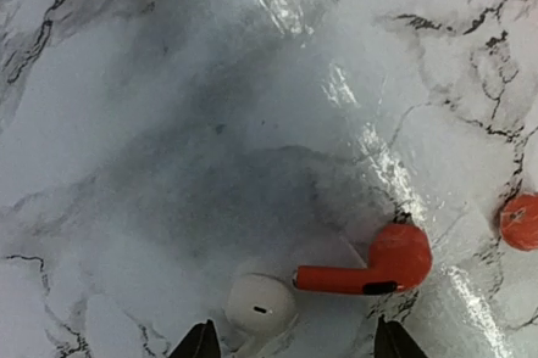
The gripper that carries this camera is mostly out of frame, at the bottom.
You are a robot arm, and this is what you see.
Robot, how far are your fingertips from the white earbud?
1) 1.0 inches 2) 0.5 inches

2

